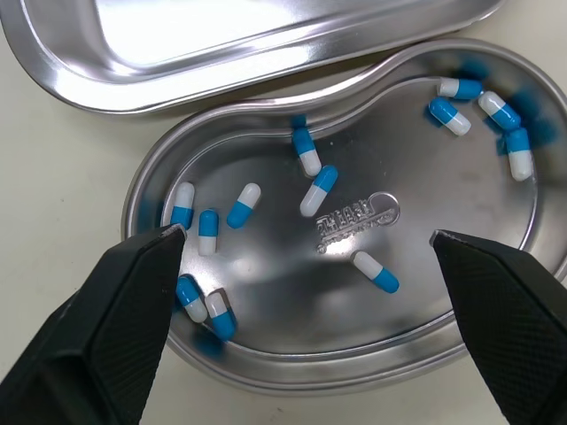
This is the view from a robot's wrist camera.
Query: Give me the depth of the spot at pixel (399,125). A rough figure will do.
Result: about 15 centimetres
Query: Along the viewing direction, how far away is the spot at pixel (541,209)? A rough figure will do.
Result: about 15 centimetres
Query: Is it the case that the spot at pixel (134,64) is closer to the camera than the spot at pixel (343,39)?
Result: no
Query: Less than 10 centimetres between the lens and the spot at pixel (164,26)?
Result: no
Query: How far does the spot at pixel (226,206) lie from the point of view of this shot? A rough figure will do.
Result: about 15 centimetres
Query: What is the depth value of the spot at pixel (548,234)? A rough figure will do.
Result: about 14 centimetres
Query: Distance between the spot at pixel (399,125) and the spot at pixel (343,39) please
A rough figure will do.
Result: about 4 centimetres
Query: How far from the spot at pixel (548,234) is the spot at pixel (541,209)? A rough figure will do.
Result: about 1 centimetre
